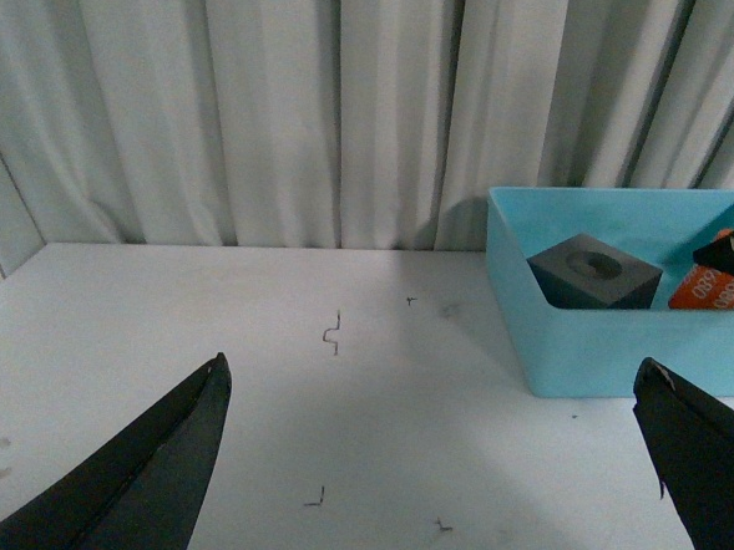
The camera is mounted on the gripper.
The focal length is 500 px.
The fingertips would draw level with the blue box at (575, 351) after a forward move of 9.0in.
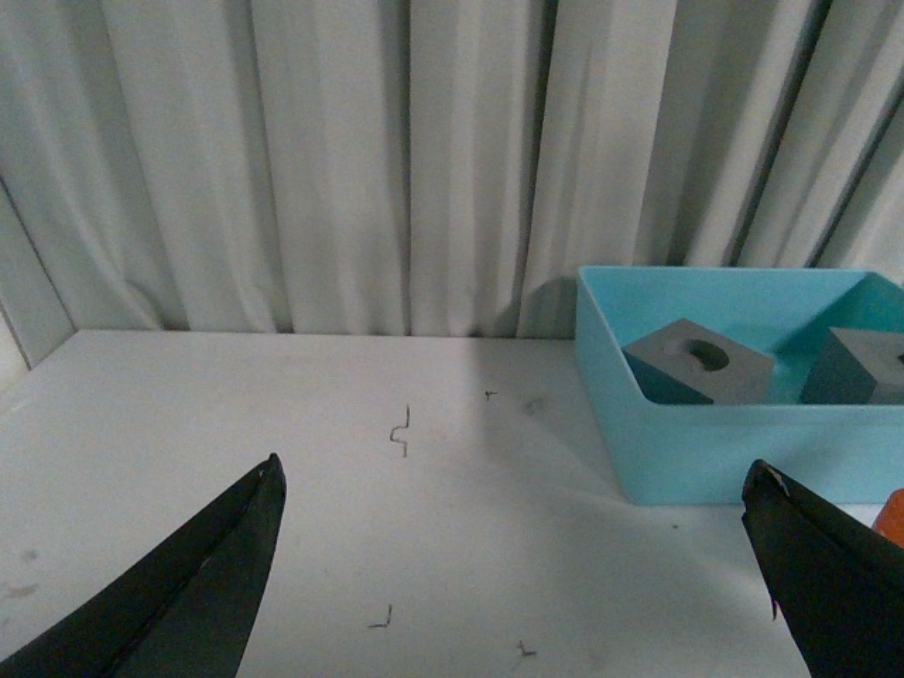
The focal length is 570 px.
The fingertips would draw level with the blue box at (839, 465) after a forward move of 9.2in.
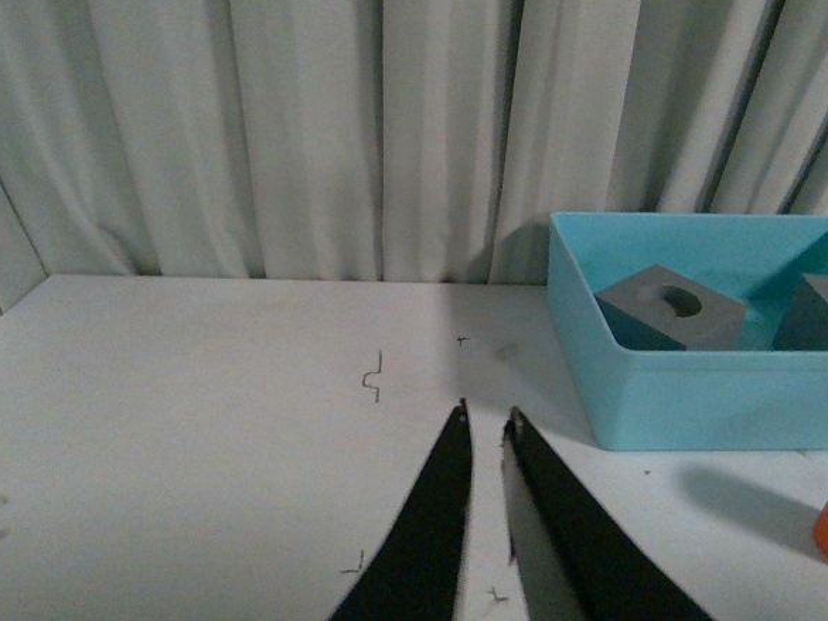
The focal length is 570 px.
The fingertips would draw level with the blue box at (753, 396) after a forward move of 9.1in.
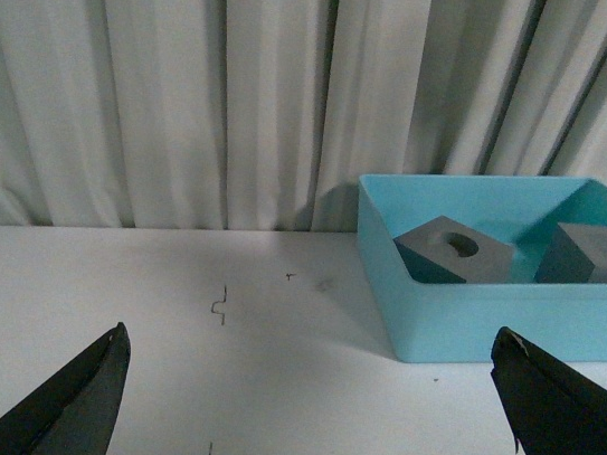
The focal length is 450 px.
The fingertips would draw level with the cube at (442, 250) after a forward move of 12.2in.
